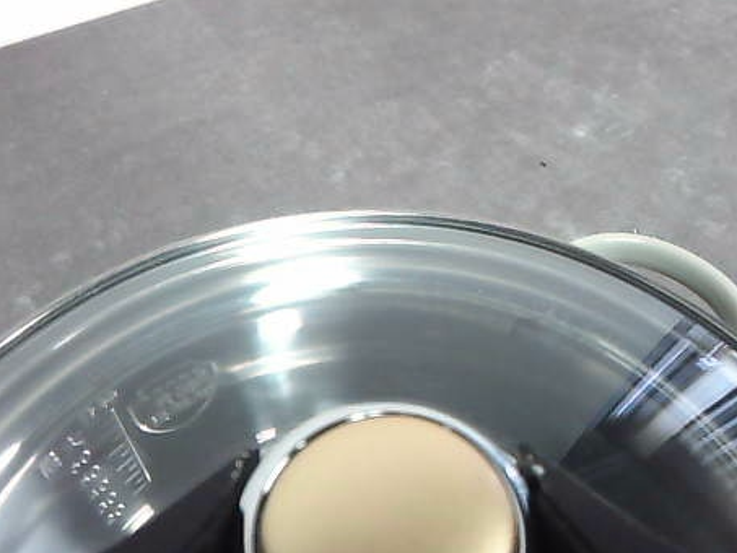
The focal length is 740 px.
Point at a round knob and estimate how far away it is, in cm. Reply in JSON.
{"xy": [386, 547], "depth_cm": 9.9}
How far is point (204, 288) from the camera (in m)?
0.179
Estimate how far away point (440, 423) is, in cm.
11.0
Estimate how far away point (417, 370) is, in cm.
18.2
